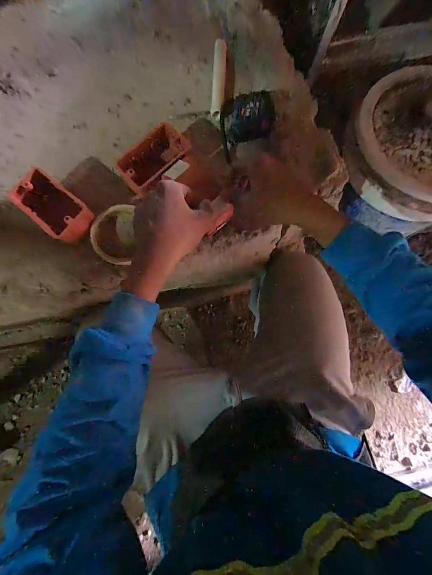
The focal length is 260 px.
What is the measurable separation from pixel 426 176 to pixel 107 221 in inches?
22.11

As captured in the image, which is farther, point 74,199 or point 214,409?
point 214,409

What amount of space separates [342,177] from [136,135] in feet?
1.092

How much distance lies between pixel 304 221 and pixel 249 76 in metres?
0.262

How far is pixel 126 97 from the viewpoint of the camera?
437 millimetres

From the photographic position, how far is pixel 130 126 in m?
0.433

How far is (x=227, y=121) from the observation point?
1.343ft

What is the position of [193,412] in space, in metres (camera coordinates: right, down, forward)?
(-0.036, 0.204, 0.429)

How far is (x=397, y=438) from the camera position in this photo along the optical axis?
0.692 m

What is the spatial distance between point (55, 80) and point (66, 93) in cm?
3.1

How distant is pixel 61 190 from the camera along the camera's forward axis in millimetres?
372

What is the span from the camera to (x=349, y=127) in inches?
19.97

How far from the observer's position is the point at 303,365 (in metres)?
0.449

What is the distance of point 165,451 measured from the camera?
15.72 inches

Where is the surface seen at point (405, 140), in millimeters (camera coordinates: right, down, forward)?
(355, -275, 491)

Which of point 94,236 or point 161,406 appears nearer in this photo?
point 94,236

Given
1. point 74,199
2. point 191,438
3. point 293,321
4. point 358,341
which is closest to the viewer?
point 74,199

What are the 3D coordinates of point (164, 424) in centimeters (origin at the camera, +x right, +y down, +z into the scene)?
(-8.2, 21.7, 41.5)

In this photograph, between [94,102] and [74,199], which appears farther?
[94,102]

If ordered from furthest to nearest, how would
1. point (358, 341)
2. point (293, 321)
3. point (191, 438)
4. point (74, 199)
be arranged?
point (358, 341) > point (293, 321) > point (191, 438) > point (74, 199)

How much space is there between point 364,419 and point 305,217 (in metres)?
0.325

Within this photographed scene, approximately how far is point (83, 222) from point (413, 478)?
0.944 metres

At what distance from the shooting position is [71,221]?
1.170 feet
